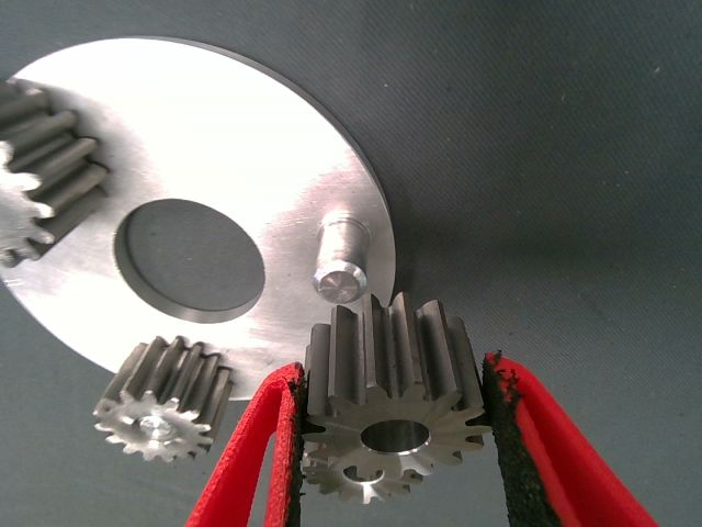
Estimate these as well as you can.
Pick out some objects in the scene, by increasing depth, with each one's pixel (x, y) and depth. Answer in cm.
1. metal pin: [340, 276]; 11.2 cm
2. round metal plate: [217, 129]; 11.4 cm

